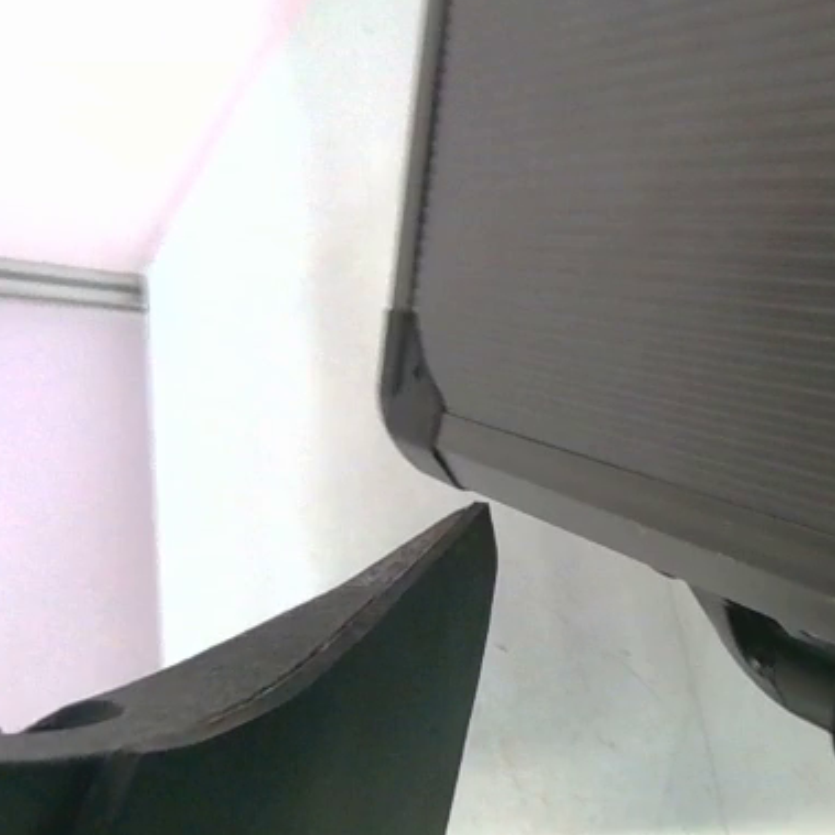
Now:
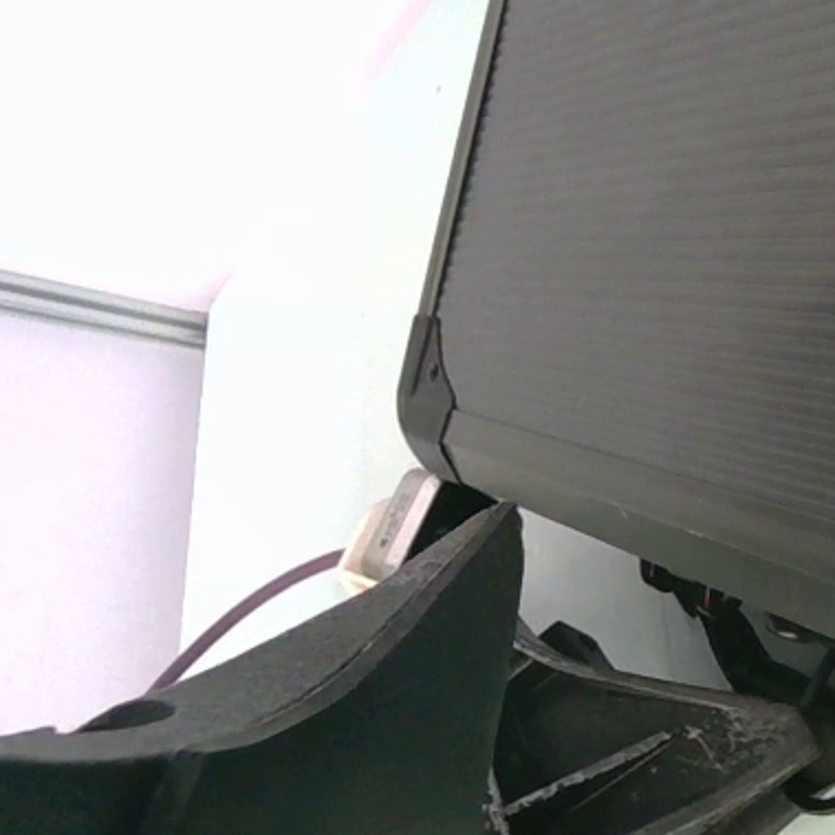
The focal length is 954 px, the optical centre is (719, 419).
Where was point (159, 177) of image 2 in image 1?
[73, 138]
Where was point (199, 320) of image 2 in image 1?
[135, 282]
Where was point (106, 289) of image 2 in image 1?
[28, 259]
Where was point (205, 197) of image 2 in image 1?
[126, 156]
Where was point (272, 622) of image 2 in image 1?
[255, 603]
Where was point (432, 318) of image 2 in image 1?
[408, 312]
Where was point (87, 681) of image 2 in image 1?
[64, 669]
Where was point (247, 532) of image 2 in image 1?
[217, 510]
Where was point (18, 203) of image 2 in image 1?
out of view
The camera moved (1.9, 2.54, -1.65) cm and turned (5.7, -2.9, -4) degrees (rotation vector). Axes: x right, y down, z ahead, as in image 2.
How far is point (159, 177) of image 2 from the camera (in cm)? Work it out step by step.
Match in image 1: (73, 138)
Lens distortion: too large to triangulate
Depth by eye ~ 78.3 cm
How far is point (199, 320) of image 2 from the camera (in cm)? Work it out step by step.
Match in image 1: (135, 282)
Lens distortion: small
Corrected for the turn = (135, 282) rotated by (-5.7, 2.9, 4) degrees = (213, 343)
Shift in y = 343 - 320 = 23 px
Pixels from centre = 343 - 419 = -76 px
Depth = (focal length * move down - pixels from centre * move ahead) / shift = (954 * 2.54 - (-76) * (-1.65)) / 23 = (2423.16 - 125.4) / 23 = 2297.76 / 23 = 99.9 cm
